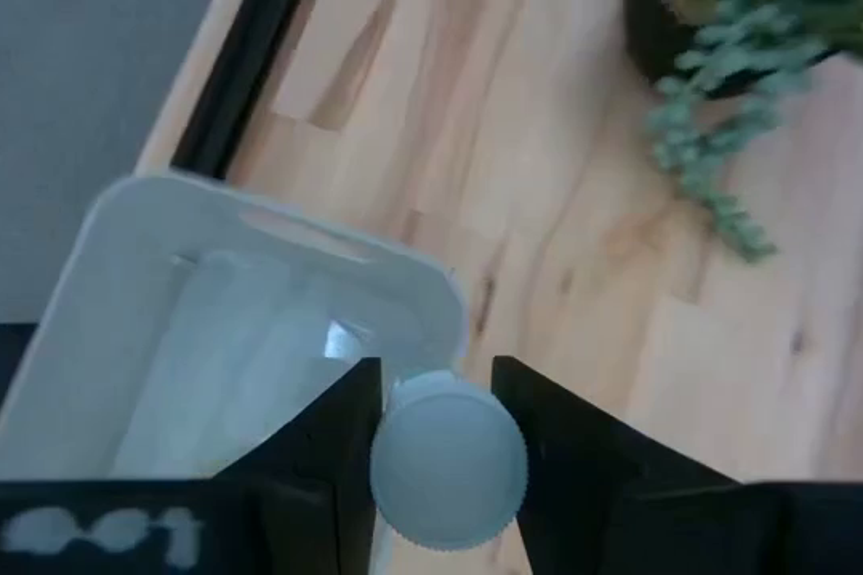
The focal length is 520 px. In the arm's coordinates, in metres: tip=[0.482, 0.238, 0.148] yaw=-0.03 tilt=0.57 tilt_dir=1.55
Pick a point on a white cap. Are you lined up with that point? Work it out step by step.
White cap: at (450, 463)
Spot straight below the gripper: (444, 382)
Gap right in the image: about -0.002 m
Gap up in the image: about -0.013 m
Image right, in the arm's axes = (cos(yaw), sin(yaw)) = (cos(-0.03), sin(-0.03)) = (1.000, -0.030)
Image up, in the arm's axes = (-sin(yaw), cos(yaw)) = (0.030, 1.000)
Move = gap right * image right + gap up * image up = -0.002 * (1.000, -0.030) + (-0.013) * (0.030, 1.000) = (-0.002, -0.013) m
New position = tip + move = (0.482, 0.238) + (-0.002, -0.013) = (0.480, 0.225) m
Length of the move = sqrt((-0.002)^2 + (-0.013)^2) = 0.013 m
Lined up (within 0.02 m)? 0.013 < 0.02, so yes
